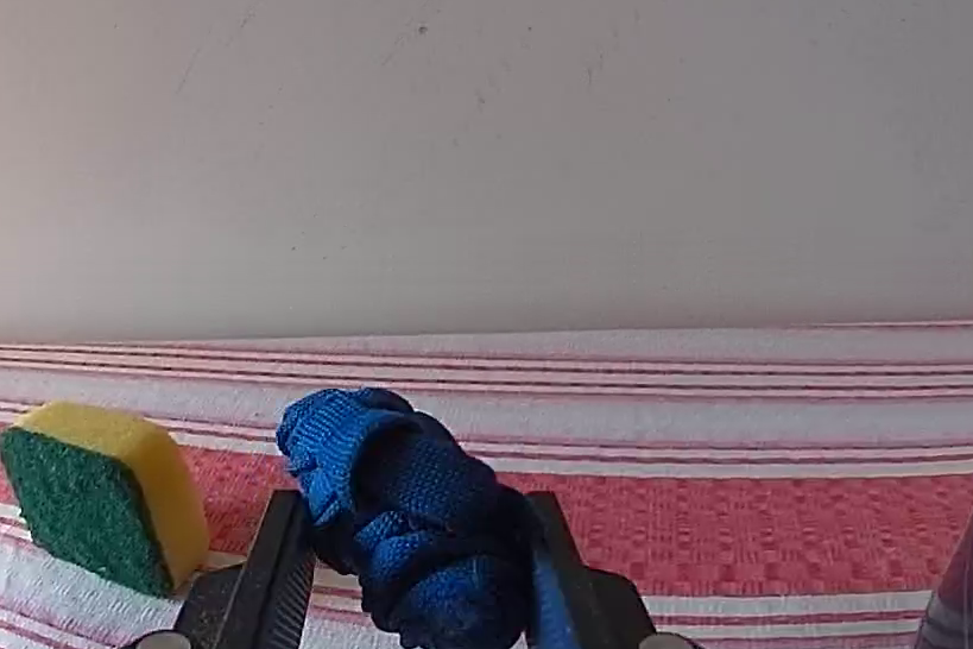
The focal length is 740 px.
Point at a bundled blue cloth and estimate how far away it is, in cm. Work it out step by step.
Pixel: (435, 542)
Edges: (356, 576), (465, 451)
Span in the image = sqrt((465 - 356)^2 + (576 - 451)^2) = 166 px
True span: about 2.5 cm
Distance from the camera = focal length * true span / span in the image = 740 * 2.5 / 166 = 11.1 cm
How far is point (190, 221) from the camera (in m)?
0.355
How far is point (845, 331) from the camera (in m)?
0.267
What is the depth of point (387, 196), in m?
0.324
